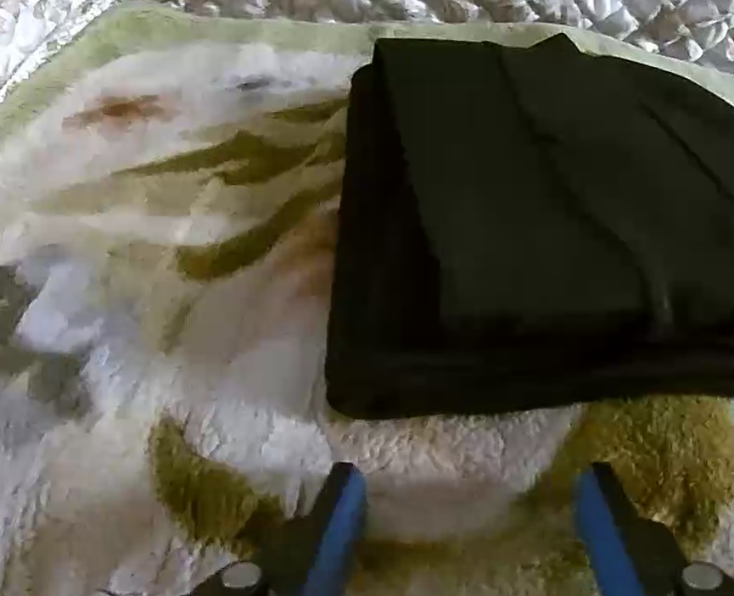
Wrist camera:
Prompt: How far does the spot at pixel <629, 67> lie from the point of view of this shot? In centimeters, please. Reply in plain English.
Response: Looking through the camera, the spot at pixel <629, 67> is about 22.5 cm away.

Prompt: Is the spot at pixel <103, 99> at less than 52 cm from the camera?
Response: Yep

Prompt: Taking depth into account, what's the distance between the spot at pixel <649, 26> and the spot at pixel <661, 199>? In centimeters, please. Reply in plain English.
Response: Going straight from the spot at pixel <649, 26> to the spot at pixel <661, 199> covers 33.5 cm.

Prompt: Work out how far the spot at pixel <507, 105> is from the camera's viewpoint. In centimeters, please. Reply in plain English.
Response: The camera sees the spot at pixel <507, 105> at a depth of 18.5 cm.

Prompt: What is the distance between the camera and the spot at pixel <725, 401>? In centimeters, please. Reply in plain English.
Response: Seen from the camera, the spot at pixel <725, 401> lies at a depth of 12.4 cm.

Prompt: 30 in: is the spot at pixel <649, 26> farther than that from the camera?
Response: Nope

